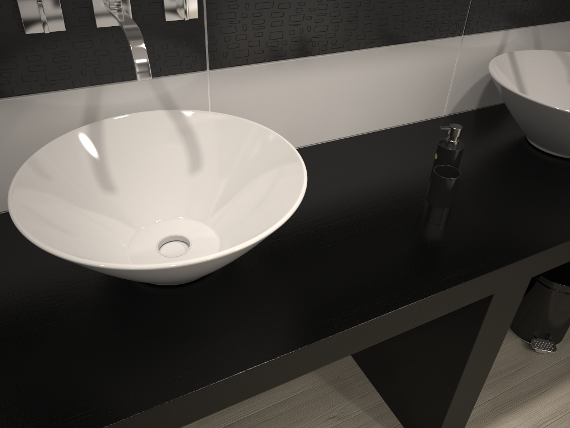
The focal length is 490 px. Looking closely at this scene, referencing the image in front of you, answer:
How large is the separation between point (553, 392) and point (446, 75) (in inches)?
47.9

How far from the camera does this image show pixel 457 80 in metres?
1.68

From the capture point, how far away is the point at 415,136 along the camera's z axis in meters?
1.60

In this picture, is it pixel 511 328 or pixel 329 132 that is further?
pixel 511 328

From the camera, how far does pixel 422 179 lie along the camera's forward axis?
1384mm

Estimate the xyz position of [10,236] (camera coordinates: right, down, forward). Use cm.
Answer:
(-62, 9, 111)

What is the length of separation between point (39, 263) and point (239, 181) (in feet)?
1.51

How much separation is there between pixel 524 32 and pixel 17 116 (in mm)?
1593

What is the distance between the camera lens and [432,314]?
1059mm

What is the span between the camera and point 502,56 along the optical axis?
1.64 meters

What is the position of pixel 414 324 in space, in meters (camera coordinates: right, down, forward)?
(0.27, 0.27, 1.04)

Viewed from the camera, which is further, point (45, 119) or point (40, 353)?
point (45, 119)

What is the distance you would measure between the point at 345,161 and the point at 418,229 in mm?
345

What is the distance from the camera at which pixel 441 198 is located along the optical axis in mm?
1172

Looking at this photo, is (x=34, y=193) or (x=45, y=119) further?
(x=45, y=119)

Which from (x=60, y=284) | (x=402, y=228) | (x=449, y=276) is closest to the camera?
(x=60, y=284)

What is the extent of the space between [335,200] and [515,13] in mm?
952

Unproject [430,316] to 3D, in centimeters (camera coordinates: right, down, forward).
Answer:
(31, 26, 106)

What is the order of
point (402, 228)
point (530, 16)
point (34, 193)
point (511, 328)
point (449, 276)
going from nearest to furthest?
point (34, 193) < point (449, 276) < point (402, 228) < point (530, 16) < point (511, 328)

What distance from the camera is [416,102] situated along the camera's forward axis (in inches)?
64.5

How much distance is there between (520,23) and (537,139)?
445 mm

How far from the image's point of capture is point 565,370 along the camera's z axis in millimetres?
1892

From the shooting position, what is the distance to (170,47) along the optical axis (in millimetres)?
1164
